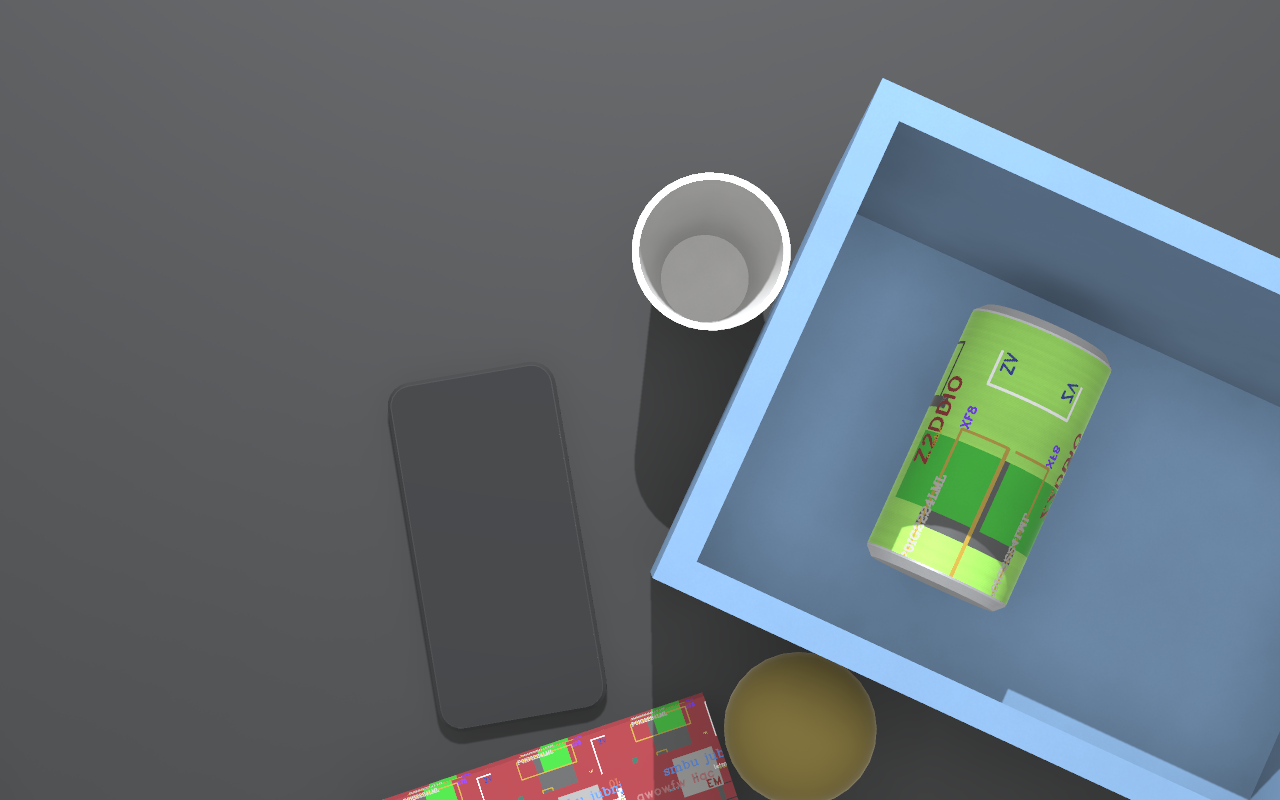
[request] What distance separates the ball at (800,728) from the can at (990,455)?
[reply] 0.141 m
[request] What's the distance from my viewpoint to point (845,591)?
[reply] 1.040 m
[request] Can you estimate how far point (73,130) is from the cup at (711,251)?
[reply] 0.299 m
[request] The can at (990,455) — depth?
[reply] 0.978 m
